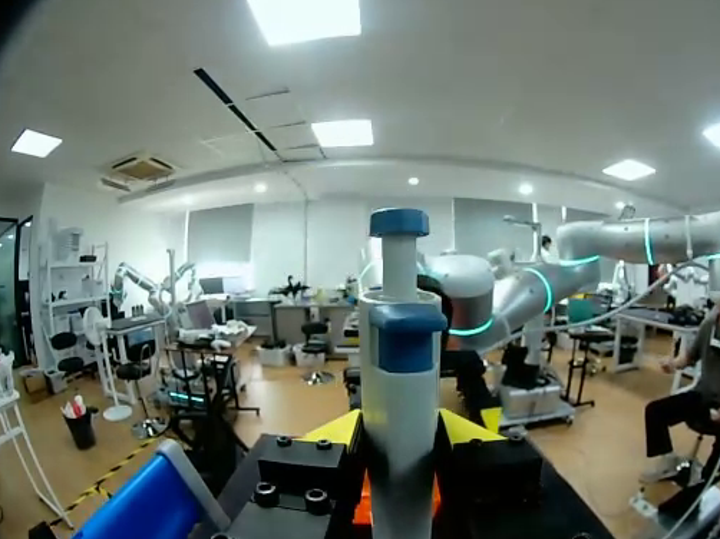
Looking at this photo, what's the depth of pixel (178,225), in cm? Approx. 558.9 cm.
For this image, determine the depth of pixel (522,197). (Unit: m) Approx. 4.710 m.
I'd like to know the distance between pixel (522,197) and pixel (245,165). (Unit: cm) Approx. 446.6 cm.
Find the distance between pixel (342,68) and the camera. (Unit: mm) Approx. 1853 mm.
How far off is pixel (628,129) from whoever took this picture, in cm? Approx. 185.5 cm.
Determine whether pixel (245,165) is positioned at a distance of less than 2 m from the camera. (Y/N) N.
